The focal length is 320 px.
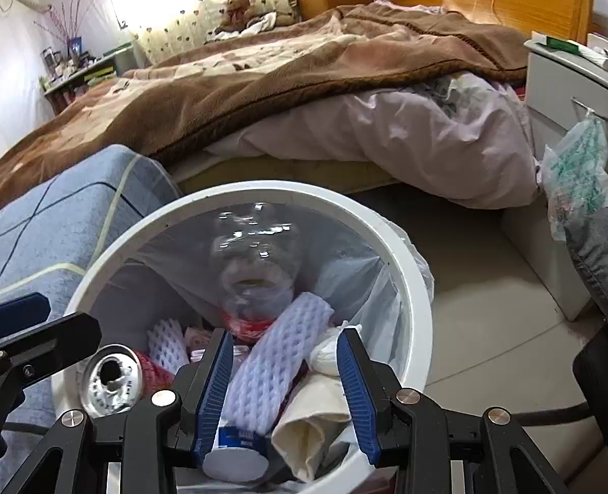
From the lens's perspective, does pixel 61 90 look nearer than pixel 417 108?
No

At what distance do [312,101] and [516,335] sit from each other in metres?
0.686

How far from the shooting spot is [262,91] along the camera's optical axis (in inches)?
20.92

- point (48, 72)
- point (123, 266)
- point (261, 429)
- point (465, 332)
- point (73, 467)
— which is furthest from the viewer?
point (48, 72)

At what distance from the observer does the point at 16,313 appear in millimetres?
116

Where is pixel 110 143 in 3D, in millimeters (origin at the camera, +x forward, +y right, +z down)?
(528, -390, -216)

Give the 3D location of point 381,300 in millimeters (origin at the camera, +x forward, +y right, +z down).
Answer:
(197, 50, 34)

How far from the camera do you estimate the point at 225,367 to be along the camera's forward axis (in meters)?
0.100

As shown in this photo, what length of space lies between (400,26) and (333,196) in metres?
1.061

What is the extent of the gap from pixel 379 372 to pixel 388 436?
1.00 inches

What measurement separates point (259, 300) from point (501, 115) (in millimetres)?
637

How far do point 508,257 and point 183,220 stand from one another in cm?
86.6

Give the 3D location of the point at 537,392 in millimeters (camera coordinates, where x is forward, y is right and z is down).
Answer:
(498, 525, 310)

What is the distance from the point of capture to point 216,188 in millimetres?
251

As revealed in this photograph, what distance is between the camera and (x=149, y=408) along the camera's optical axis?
0.065m

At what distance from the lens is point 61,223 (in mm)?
283

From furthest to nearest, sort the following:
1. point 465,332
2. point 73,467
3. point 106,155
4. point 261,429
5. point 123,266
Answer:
point 465,332
point 106,155
point 123,266
point 261,429
point 73,467

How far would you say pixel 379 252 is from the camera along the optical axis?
0.641 feet

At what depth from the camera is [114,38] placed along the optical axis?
6.194 ft

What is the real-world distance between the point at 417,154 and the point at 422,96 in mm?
124

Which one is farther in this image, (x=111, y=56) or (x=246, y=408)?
(x=111, y=56)

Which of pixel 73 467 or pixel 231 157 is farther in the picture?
pixel 231 157

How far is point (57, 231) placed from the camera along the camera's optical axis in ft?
0.888
